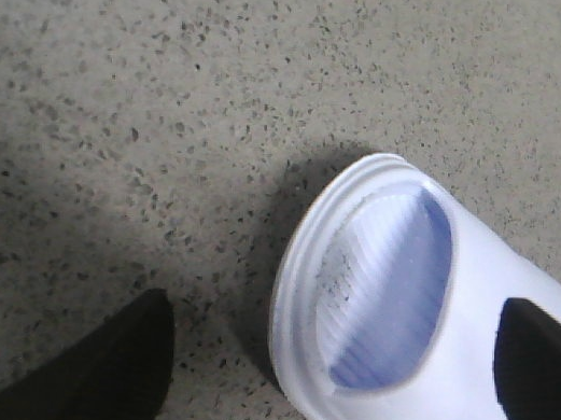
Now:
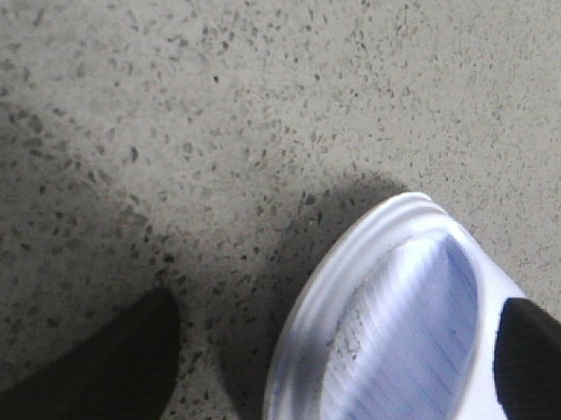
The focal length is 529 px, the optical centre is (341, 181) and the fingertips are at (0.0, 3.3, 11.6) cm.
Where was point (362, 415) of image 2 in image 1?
[358, 349]
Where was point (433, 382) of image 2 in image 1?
[419, 319]
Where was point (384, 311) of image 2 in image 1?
[371, 260]
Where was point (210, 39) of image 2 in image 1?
[188, 33]
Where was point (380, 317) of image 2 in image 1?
[368, 264]
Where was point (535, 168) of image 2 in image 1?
[510, 131]
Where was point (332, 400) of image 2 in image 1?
[329, 333]
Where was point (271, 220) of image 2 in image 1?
[261, 186]
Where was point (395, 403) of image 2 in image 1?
[387, 337]
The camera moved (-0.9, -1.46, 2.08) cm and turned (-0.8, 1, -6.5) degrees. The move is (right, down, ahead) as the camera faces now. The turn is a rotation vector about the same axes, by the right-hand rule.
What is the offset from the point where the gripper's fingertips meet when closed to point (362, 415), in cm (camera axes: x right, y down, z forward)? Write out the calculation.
Same point in image 1: (358, 349)
Lens distortion: small
With the camera's turn undone = (358, 349) rotated by (0.8, -1, 6.5) degrees = (330, 341)
Parallax in y = 341 - 415 = -74 px
Pixels from centre = 341 - 181 = 160 px
Depth = (focal length * move down - pixels from centre * move ahead) / parallax = (529 * (-1.46) - 160 * 2.08) / (-74) = (-772.34 - 332.8) / (-74) = -1105.14 / (-74) = 14.9 cm
Right of the camera = (x - centre x) * depth / focal length = (362 - 341) * 14.9 / 529 = 0.6 cm
Down from the camera = (y - centre y) * depth / focal length = (415 - 181) * 14.9 / 529 = 6.6 cm
From the fingertips = (right, down, depth) - fingertips = (0.6, 6.6, 14.9) - (0.0, 3.3, 11.6) = (0.6, 3.3, 3.3) cm
If I closed now, would that point be between the fingertips? no
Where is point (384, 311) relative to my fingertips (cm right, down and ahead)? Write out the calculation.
Same point in image 1: (371, 260)
Lens distortion: small
With the camera's turn undone = (371, 260) rotated by (0.8, -1, 6.5) degrees = (353, 255)
Parallax in y = 255 - 311 = -56 px
Pixels from centre = 255 - 181 = 74 px
Depth = (focal length * move down - pixels from centre * move ahead) / parallax = (529 * (-1.46) - 74 * 2.08) / (-56) = (-772.34 - 153.92) / (-56) = -926.26 / (-56) = 16.5 cm
Right of the camera = (x - centre x) * depth / focal length = (384 - 341) * 16.5 / 529 = 1.3 cm
Down from the camera = (y - centre y) * depth / focal length = (311 - 181) * 16.5 / 529 = 4.1 cm
From the fingertips = (right, down, depth) - fingertips = (1.3, 4.1, 16.5) - (0.0, 3.3, 11.6) = (1.3, 0.8, 4.9) cm
If I closed now, would that point be between the fingertips? no
